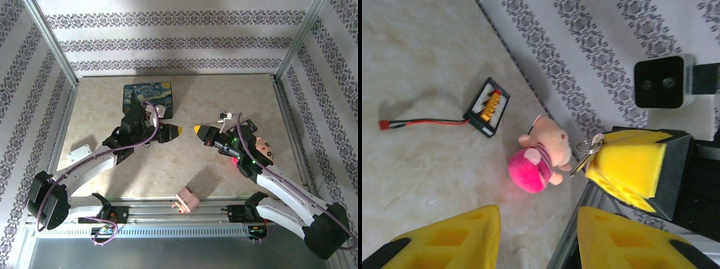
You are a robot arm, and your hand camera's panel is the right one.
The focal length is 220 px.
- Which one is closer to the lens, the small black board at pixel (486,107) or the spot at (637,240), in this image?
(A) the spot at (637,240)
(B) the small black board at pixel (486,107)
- A
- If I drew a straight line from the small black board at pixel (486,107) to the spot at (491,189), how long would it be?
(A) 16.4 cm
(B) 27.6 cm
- A
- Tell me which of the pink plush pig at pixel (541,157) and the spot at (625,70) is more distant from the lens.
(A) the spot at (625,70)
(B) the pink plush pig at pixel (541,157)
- A
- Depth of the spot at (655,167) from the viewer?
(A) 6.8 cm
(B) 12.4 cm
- B
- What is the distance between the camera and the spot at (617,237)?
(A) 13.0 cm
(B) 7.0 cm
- B
